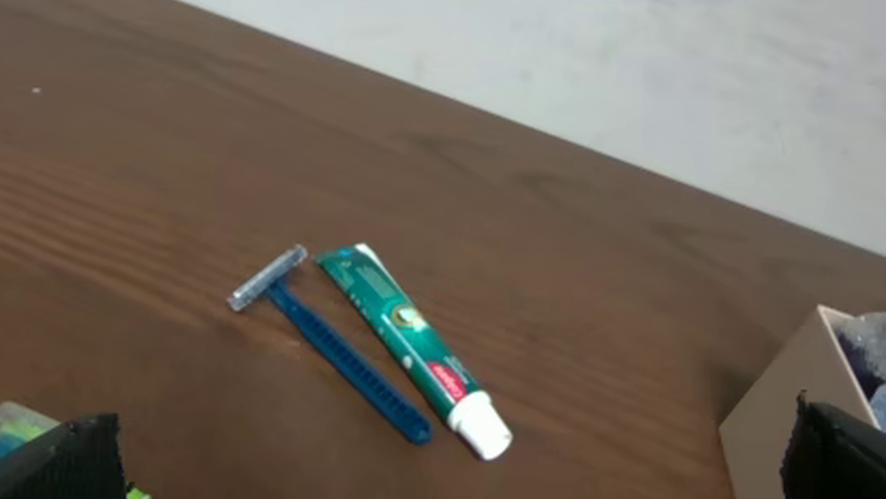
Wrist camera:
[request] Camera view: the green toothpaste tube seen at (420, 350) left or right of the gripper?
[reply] left
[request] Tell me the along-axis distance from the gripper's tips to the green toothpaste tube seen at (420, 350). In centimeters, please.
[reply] approx. 18.8cm
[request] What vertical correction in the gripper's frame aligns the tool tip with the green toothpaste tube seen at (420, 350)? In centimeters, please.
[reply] down by 13.2cm
